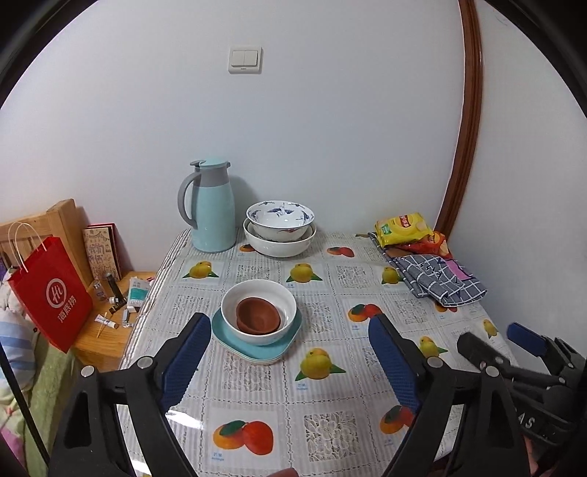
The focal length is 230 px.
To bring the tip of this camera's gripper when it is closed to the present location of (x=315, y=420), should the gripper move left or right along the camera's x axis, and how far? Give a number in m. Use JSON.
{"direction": "right", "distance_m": 0.037}

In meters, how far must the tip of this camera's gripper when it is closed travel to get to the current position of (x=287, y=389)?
0.24

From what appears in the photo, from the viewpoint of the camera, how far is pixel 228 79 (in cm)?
45.0

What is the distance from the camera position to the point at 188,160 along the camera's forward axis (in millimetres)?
564

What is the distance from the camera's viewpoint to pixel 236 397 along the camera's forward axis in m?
0.28

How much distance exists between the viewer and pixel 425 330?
41.3 centimetres

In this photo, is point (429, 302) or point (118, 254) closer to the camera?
point (429, 302)

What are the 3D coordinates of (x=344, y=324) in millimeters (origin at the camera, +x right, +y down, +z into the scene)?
(107, 137, 422)

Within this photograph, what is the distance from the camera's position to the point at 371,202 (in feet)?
2.35

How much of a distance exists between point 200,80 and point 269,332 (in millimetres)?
634

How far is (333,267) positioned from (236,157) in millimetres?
401

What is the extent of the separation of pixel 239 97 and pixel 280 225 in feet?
1.29

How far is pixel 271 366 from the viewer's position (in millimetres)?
335

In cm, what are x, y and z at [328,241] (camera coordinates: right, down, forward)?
(11.7, -4.1, 68.5)

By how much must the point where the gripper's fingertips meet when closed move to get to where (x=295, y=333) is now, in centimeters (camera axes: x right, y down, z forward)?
(0.9, 9.2, 22.2)

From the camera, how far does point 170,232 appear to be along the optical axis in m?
0.68

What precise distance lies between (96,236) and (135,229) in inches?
6.63

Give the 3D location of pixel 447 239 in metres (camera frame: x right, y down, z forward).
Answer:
(0.659, -0.066, 0.773)

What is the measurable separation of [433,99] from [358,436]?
0.92m

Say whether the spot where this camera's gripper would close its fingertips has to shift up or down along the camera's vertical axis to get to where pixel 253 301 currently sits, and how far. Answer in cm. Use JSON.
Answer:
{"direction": "down", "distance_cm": 4.1}

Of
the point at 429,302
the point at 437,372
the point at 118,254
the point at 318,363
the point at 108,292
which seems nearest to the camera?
the point at 437,372

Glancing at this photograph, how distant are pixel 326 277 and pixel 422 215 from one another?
0.53m

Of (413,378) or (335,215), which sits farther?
(335,215)

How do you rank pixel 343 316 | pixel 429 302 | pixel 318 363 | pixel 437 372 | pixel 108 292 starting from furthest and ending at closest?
pixel 108 292
pixel 429 302
pixel 343 316
pixel 318 363
pixel 437 372

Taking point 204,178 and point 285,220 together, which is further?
point 285,220

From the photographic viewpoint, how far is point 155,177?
56.8cm

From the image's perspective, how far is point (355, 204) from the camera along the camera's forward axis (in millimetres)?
712
